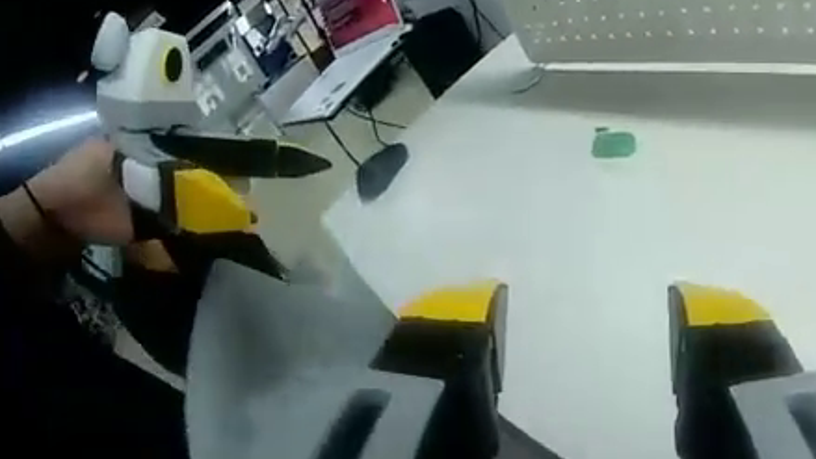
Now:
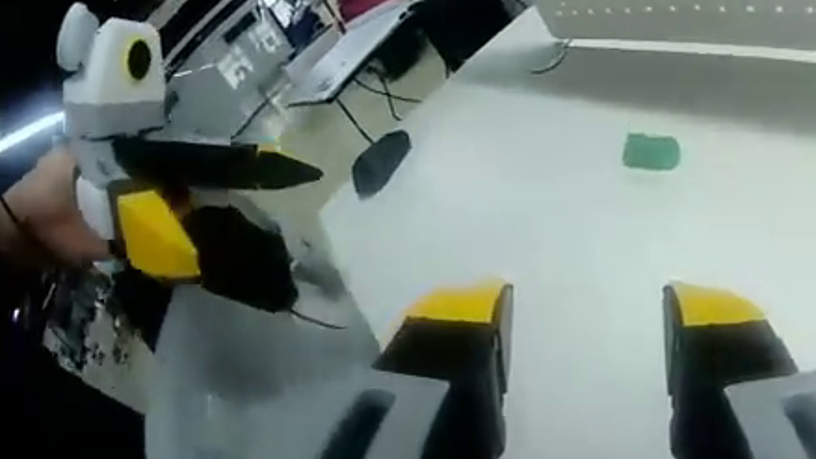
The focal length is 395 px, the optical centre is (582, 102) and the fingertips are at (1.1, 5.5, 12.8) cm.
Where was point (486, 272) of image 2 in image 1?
[481, 272]
